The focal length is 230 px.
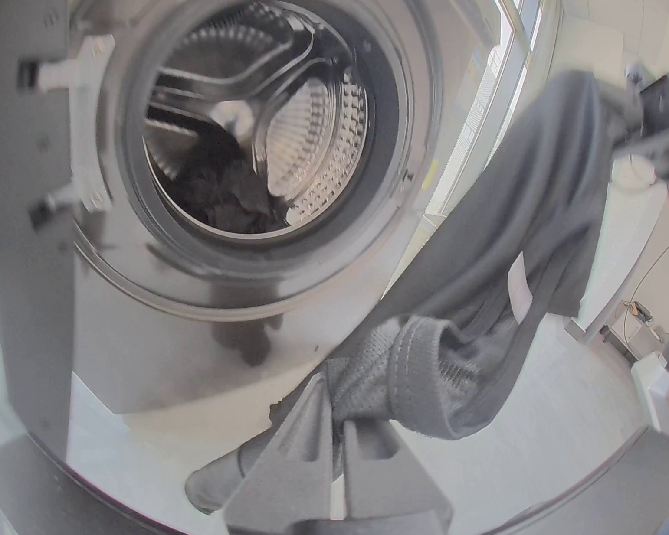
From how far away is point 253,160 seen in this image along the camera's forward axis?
0.43m

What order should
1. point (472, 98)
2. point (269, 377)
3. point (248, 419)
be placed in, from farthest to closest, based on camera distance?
point (269, 377)
point (248, 419)
point (472, 98)

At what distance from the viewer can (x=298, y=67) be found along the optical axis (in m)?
0.36

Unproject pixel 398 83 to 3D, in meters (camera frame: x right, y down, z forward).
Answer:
(0.076, -0.214, 0.208)

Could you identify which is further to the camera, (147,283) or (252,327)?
(252,327)

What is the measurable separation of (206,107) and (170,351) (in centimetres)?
41.1

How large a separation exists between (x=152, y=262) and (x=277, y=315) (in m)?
0.20

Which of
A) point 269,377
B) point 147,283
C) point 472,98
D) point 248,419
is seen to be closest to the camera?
point 147,283

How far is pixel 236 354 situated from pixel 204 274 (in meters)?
0.18

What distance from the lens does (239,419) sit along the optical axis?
37.2cm

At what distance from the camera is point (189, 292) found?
0.747ft

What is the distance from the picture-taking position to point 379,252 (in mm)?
400

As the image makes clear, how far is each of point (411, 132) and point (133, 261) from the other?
0.37m

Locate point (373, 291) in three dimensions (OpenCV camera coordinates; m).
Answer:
(0.085, 0.052, 0.486)

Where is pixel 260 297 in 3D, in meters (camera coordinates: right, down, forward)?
(-0.101, 0.041, 0.298)

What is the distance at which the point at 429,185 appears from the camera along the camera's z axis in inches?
14.31

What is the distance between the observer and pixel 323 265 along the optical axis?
13.22 inches

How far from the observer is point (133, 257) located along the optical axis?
16.7 centimetres

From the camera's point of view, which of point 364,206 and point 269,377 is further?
point 269,377

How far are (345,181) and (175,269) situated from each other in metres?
0.28

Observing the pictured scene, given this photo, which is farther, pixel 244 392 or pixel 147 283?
pixel 244 392

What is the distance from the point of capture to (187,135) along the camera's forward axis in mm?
331

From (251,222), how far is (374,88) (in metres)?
0.25
